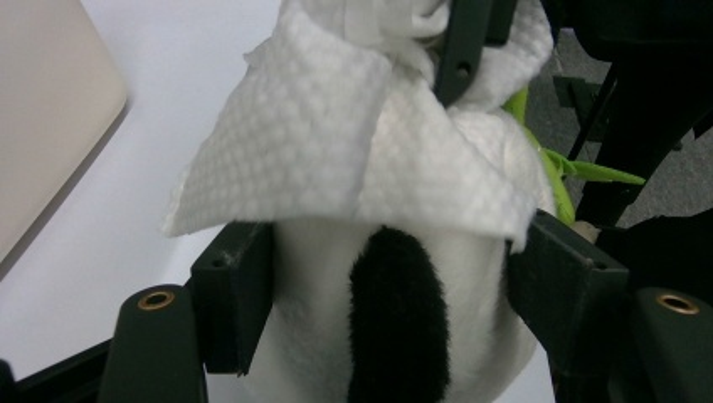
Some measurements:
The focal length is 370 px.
Prompt: What distance is the white wipe at 337,143 from the camera at?
A) 8.2 inches
B) 3.1 inches
C) 5.1 inches
D) 13.2 inches
Response: B

Prompt: What distance is the spot at 530,111 from the camera at?
A) 49.6 inches
B) 28.8 inches
Response: A

Prompt: What distance is the spot at 463,245 from the camera at?
A) 1.9 inches
B) 1.3 inches
C) 2.9 inches
D) 4.5 inches
Response: C

Prompt: What distance is the spot at 575,46 from the camera at?
A) 105.5 inches
B) 191.2 inches
C) 32.1 inches
D) 58.2 inches
Response: D

